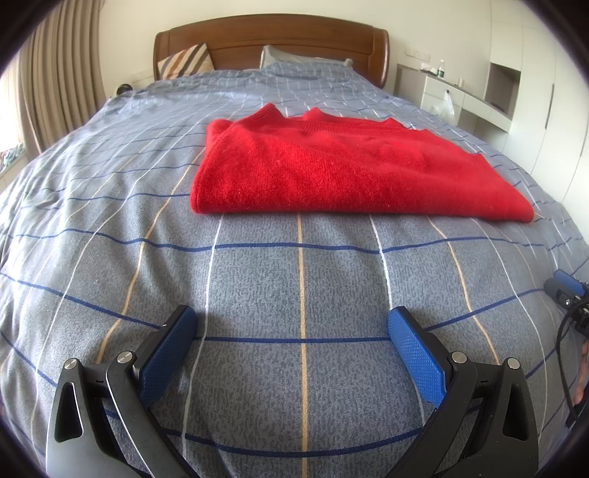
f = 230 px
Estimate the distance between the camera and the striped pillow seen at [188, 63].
roughly 1.084 metres

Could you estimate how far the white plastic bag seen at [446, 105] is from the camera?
roughly 1.130 metres

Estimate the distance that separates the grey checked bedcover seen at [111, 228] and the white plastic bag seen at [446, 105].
roughly 1.884 metres

